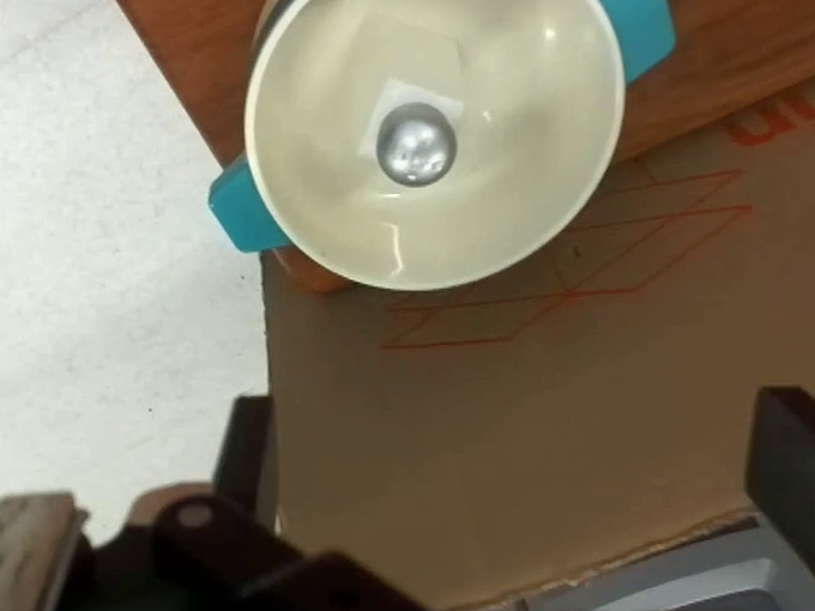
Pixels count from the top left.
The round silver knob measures 2.5 cm across.
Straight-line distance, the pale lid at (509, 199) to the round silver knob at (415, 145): 5.6 cm.
